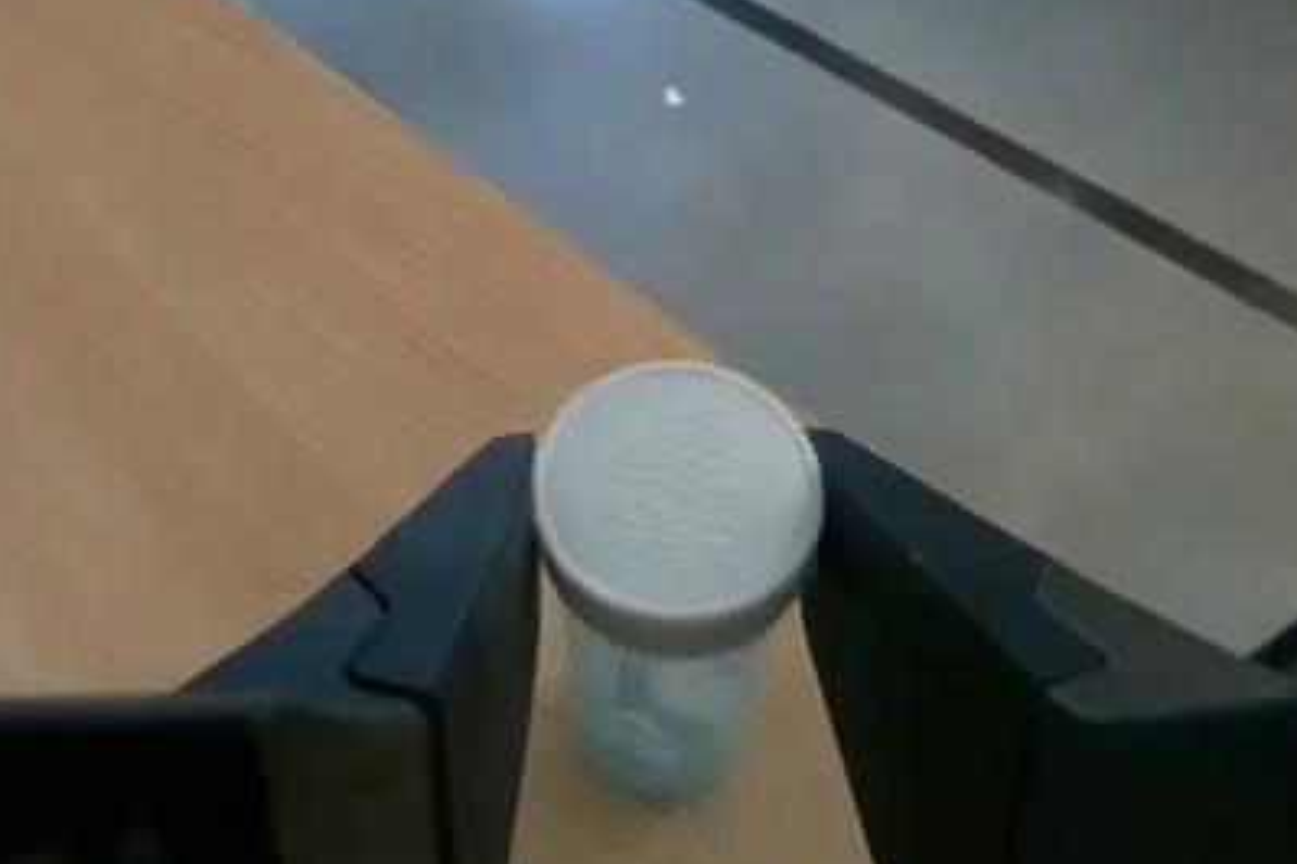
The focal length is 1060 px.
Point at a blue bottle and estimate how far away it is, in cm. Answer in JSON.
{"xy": [679, 516], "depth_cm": 8.9}
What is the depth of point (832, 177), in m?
1.60
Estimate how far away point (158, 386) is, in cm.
17.2
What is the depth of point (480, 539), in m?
0.08
